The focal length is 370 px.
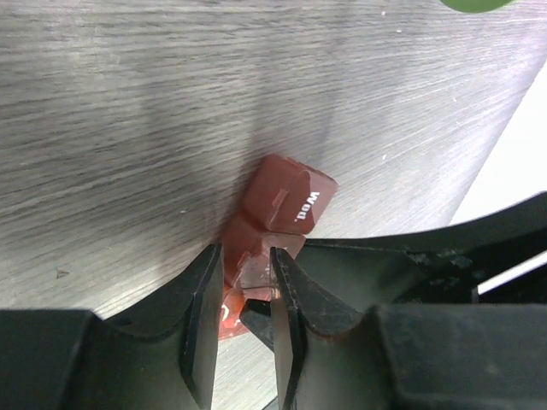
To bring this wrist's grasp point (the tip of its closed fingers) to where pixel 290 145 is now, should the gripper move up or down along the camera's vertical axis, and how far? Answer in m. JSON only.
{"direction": "up", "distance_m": 0.045}

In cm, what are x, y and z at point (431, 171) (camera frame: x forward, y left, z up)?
(36.7, -15.2, 3.3)

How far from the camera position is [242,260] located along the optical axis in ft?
0.51

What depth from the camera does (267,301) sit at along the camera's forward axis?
0.17 metres

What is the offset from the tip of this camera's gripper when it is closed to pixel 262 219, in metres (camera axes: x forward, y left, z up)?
(0.003, -0.008, 0.013)

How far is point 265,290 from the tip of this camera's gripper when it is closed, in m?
0.03

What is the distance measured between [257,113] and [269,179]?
27mm

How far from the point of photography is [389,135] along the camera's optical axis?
0.25m

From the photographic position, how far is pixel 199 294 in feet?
0.29

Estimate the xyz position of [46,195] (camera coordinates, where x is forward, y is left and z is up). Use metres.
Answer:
(0.095, 0.061, 0.003)

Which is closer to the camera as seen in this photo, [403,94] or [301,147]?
[301,147]

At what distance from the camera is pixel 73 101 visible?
0.289ft

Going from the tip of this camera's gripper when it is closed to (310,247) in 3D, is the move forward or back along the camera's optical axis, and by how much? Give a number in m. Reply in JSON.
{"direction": "forward", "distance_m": 0.034}

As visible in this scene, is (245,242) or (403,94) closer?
(245,242)

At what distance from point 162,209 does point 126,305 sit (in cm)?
4.4

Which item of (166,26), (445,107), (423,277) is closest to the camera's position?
(166,26)

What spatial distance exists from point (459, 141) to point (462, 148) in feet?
0.11

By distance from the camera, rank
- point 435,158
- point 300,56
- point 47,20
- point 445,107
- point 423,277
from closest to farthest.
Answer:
point 47,20 → point 300,56 → point 423,277 → point 445,107 → point 435,158

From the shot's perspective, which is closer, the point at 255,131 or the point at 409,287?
the point at 255,131

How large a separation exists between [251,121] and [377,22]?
0.08 m

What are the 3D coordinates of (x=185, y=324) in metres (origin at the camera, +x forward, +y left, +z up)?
(0.071, 0.017, -0.023)

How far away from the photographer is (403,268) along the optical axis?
173mm

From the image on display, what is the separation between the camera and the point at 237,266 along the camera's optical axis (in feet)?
0.51

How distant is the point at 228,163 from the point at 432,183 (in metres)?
0.31

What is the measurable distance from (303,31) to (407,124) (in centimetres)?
14.7

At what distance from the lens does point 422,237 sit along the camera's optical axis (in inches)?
6.76

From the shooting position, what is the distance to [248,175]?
0.16 m
